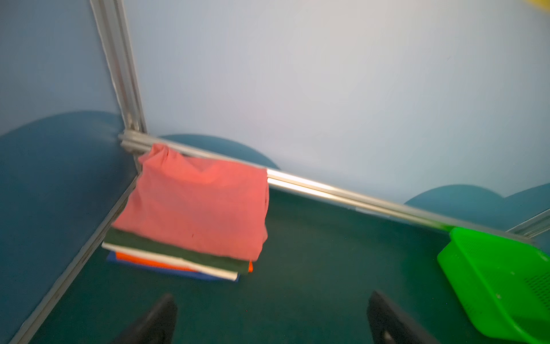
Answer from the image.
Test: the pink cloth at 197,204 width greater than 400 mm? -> Nope.
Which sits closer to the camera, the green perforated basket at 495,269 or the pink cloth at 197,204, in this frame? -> The pink cloth.
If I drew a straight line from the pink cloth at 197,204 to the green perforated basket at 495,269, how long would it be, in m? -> 0.863 m.
